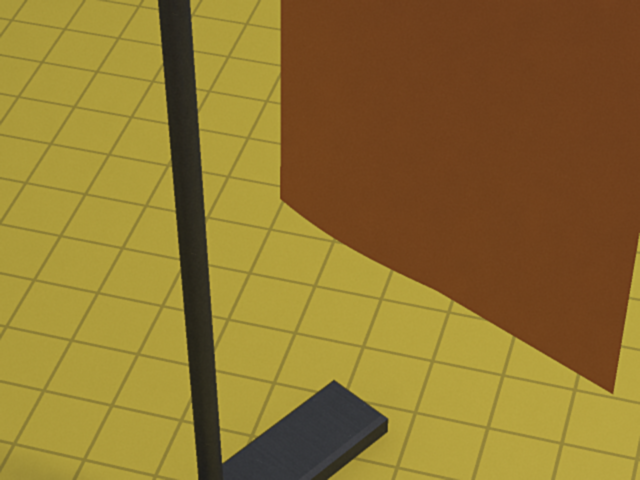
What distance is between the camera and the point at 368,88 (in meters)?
0.420

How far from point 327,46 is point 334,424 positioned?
27.5 cm

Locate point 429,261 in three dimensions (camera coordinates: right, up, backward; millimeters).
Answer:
(28, -6, -440)

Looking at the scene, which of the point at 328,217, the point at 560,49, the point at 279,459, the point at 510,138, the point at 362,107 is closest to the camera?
the point at 560,49

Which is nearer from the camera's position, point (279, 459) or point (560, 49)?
point (560, 49)

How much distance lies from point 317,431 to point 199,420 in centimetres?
8.0

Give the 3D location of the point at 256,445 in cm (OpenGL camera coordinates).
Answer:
(-2.5, -8.0, -66.3)

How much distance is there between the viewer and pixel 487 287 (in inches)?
16.93

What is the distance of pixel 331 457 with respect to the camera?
2.164ft

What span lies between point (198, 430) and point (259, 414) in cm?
8.8

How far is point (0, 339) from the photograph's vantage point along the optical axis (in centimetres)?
72.4

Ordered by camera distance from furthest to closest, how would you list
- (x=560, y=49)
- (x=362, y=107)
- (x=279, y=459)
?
(x=279, y=459) > (x=362, y=107) > (x=560, y=49)

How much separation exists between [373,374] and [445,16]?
1.097 feet

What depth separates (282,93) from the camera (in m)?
0.448

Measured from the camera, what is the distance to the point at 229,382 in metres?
0.704

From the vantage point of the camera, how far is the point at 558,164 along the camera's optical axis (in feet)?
1.281

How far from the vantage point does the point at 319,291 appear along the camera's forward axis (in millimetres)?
744

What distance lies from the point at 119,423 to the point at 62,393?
30 mm

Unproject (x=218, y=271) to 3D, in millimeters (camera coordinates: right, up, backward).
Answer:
(-45, -14, -754)

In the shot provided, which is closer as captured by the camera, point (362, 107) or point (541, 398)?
point (362, 107)

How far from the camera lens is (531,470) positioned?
66.9 centimetres

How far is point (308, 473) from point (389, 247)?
22.6 cm
